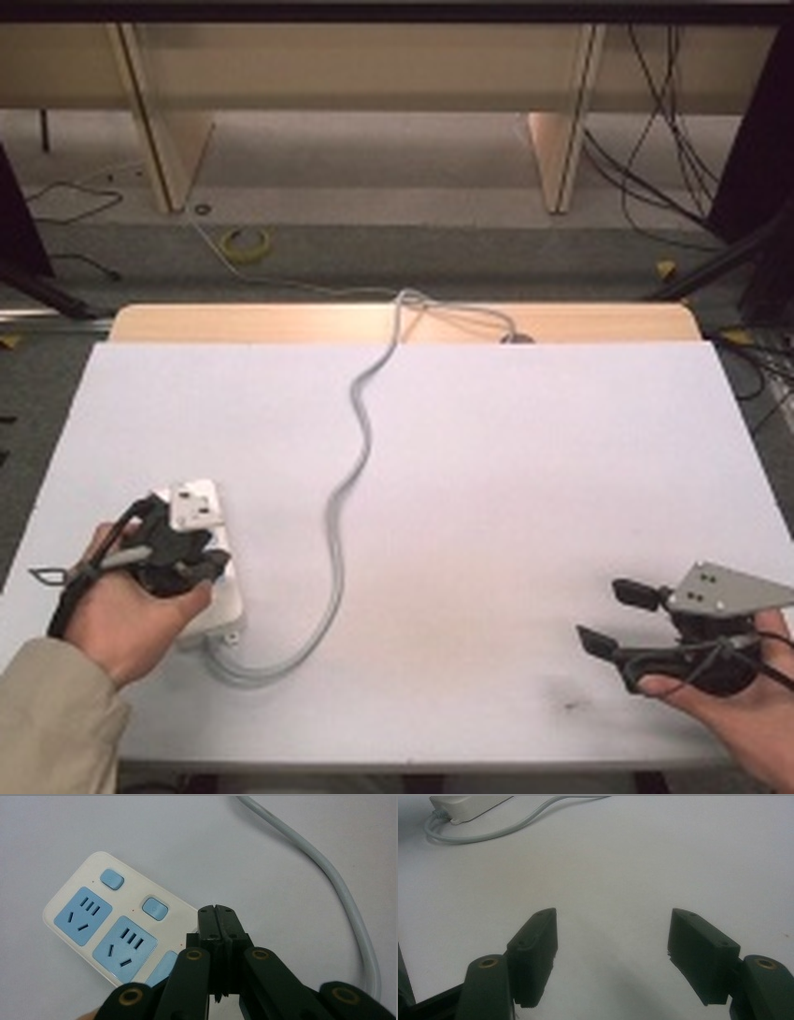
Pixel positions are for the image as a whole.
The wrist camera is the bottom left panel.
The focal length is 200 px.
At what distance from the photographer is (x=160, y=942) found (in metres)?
0.13

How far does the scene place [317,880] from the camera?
0.16 m

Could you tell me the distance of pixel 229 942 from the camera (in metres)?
0.08

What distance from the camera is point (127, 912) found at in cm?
14.2

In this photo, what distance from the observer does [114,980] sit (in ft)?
0.42

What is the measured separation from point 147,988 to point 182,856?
145mm

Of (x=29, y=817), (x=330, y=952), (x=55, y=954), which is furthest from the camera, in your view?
(x=29, y=817)

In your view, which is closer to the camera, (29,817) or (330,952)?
(330,952)

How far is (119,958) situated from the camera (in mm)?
133

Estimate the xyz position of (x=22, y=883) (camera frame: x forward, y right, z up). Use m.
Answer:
(0.198, -0.173, 0.025)

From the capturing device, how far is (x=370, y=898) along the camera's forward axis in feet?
0.51

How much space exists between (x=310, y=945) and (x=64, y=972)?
0.20m

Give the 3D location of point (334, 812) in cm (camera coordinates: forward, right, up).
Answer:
(18.3, 12.3, 8.7)

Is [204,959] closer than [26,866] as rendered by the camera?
Yes

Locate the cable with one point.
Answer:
[331, 872]

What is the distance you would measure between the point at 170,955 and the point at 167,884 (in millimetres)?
72

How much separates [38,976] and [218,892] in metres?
0.16

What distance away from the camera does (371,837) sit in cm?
17.1
